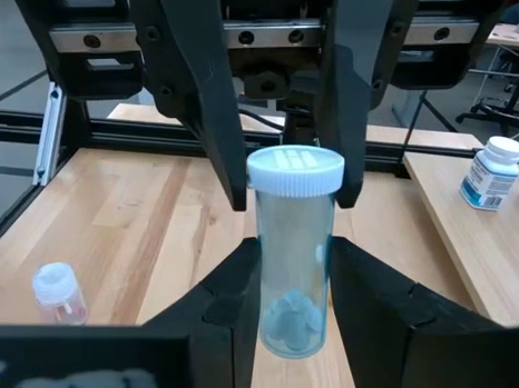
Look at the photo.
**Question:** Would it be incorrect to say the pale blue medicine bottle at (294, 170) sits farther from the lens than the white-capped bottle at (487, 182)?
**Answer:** yes

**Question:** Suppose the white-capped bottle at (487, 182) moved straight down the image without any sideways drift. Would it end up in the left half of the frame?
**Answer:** no

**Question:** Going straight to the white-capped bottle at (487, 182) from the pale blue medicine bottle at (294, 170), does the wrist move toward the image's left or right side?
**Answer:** right

